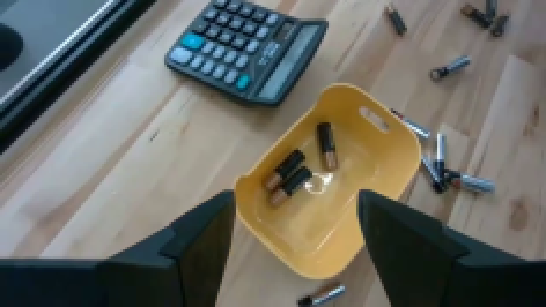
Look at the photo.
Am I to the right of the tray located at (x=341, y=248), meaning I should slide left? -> No.
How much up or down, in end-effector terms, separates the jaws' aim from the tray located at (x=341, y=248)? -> Move 9.8 centimetres down.
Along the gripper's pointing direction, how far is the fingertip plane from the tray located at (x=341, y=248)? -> It's 9.6 centimetres.
